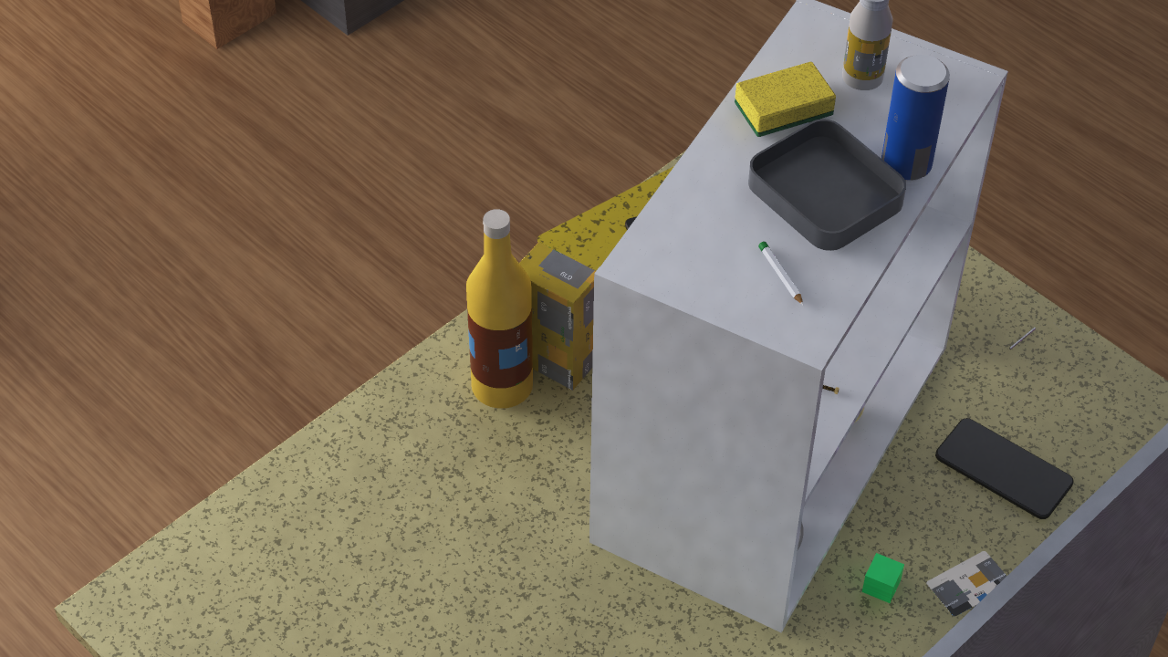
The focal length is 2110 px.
Taking depth into account, what's the distance between the phone @ (1005, 468) and the can @ (915, 115) in m? No need to be exact.
Answer:
Just about 0.6 m.
What's the distance from my viewpoint to the phone @ (1005, 468) in m? No need to be exact.
Answer:
It's roughly 2.5 m from the lens.
What's the camera depth reading for the point at (505, 261) in m? No need to be exact.
Answer:
About 2.4 m.
